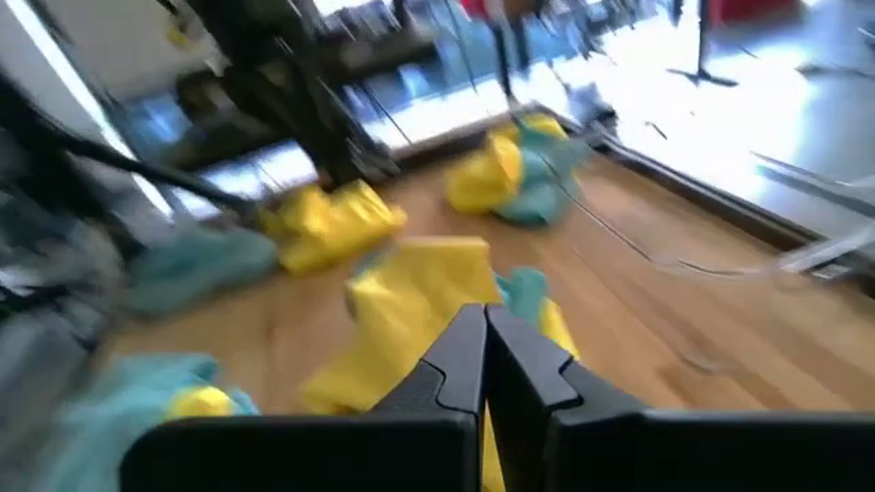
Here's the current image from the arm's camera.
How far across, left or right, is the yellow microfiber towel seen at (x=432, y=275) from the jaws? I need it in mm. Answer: Roughly 24 millimeters left for the yellow microfiber towel seen at (x=432, y=275).
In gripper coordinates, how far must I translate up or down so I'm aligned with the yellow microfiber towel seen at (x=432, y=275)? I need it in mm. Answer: In the gripper's frame, the vertical correction needed to align with the yellow microfiber towel seen at (x=432, y=275) is 100 millimeters down.
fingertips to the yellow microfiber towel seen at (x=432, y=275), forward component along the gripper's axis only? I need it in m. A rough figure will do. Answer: 0.25 meters along the approach axis.
